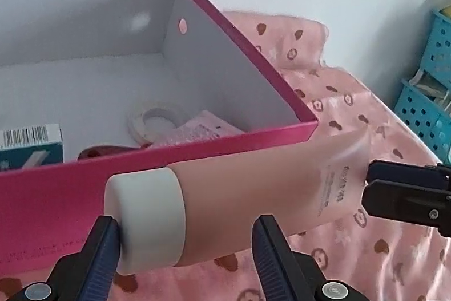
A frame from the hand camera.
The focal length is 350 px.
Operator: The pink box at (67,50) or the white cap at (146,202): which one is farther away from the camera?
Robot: pink box
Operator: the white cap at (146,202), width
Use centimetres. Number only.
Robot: 2.3
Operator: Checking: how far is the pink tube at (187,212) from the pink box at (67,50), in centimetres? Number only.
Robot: 31.1
